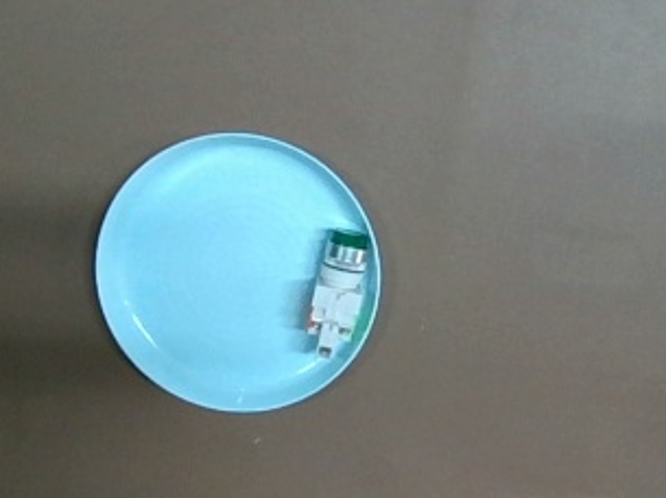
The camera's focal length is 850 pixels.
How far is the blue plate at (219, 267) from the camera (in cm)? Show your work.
Real size ≈ 18.9 cm
Edges: (94, 274), (383, 274)
Apparent size = 383 - 94 = 289 px
Depth = focal length * real size / apparent size = 850 * 18.9 / 289 = 55.6 cm
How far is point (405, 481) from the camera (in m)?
0.602
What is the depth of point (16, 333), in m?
0.579
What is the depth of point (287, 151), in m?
0.536
